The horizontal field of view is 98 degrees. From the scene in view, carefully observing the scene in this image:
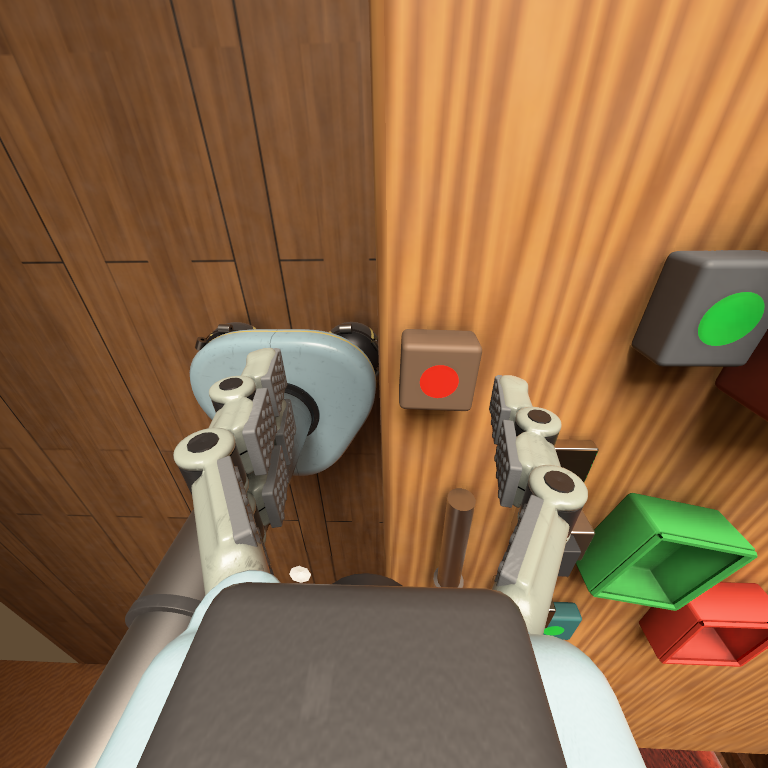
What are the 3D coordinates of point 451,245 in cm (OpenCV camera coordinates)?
(3.9, -7.9, 18.9)

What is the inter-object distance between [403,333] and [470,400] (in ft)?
0.199

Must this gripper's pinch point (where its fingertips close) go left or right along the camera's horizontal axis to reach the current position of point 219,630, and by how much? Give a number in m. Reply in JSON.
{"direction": "left", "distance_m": 0.017}

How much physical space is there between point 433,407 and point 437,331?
0.161ft

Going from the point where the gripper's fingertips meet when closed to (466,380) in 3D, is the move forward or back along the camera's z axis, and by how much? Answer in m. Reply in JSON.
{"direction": "forward", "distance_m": 0.058}

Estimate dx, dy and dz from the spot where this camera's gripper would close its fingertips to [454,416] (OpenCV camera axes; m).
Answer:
(0.052, 0.019, 0.108)

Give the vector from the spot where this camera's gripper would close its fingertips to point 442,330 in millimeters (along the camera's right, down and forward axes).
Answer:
(35, -40, 66)

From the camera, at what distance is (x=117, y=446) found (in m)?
1.375

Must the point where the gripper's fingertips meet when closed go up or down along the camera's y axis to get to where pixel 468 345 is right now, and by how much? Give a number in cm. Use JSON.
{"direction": "up", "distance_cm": 2.9}

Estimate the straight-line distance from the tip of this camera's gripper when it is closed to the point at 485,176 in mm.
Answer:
126

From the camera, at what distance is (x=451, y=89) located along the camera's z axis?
153 mm

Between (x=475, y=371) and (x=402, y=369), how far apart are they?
0.044m

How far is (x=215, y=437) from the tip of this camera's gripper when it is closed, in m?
0.075

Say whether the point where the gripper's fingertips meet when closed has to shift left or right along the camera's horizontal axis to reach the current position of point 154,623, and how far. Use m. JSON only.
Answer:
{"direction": "left", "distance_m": 0.301}

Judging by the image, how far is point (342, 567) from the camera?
179.8 cm

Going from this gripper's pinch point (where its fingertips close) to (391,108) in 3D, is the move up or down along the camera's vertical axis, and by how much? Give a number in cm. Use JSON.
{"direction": "up", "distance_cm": 13.8}

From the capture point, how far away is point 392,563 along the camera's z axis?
366 millimetres

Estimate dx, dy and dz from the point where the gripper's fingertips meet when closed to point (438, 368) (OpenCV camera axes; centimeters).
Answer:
(3.1, -1.5, 5.3)

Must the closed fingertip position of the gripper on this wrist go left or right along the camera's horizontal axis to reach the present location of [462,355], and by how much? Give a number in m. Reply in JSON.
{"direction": "right", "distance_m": 0.044}

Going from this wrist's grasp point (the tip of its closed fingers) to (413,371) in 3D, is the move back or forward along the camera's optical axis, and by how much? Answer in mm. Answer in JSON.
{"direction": "forward", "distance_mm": 56}
